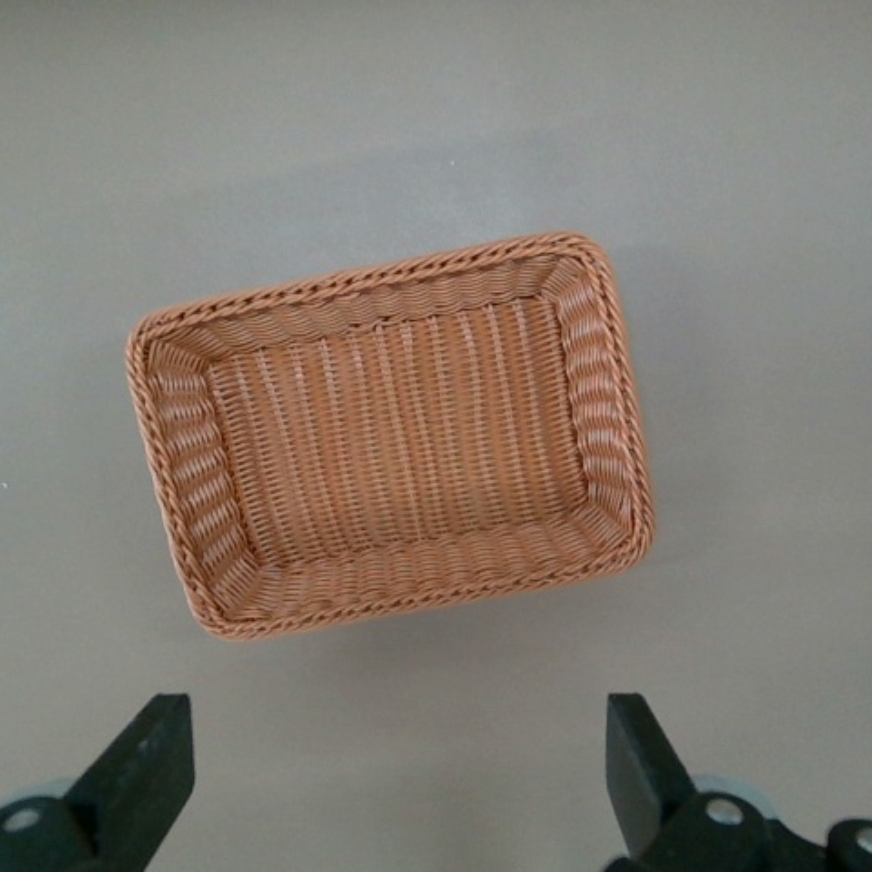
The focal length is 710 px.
Prompt: Robot, is the yellow basket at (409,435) under 70 cm from your finger tips? Answer yes or no.
Response: yes

